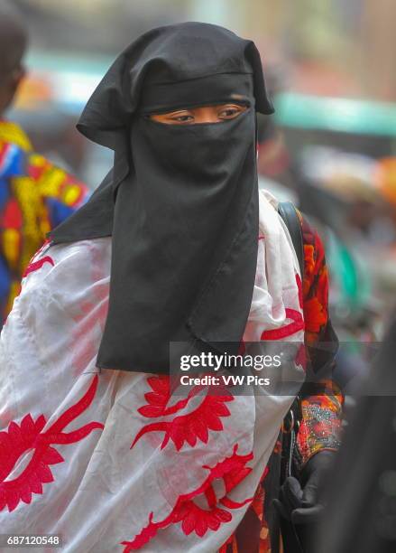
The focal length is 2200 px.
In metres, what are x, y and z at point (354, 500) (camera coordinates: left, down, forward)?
(-0.23, 0.32, 3.17)

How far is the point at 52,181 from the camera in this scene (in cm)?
720

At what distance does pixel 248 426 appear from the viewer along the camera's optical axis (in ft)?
15.3

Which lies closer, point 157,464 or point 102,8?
point 157,464

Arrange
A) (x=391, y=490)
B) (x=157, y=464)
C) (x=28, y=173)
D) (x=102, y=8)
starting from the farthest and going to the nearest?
(x=102, y=8)
(x=28, y=173)
(x=157, y=464)
(x=391, y=490)

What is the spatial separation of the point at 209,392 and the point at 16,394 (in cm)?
47

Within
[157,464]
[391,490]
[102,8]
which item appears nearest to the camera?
[391,490]

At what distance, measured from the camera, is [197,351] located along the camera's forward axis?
4699mm

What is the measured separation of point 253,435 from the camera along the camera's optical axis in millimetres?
4687

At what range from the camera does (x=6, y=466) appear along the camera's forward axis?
4.88 metres

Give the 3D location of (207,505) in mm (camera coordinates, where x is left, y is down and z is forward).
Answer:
(-21, 487, 4691)

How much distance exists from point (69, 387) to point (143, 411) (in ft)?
0.80

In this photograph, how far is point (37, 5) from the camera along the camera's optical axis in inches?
950

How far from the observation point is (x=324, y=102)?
22156 millimetres

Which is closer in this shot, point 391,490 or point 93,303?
point 391,490

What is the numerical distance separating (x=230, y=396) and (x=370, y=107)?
17997mm

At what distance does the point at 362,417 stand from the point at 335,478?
10 centimetres

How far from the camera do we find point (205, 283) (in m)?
4.74

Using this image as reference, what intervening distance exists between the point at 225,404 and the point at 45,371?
462 mm

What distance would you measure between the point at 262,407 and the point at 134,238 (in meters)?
0.46

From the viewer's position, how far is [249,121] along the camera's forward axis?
498 cm

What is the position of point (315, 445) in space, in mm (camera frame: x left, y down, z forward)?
(-263, 378, 4945)

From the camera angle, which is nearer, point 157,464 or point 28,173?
point 157,464
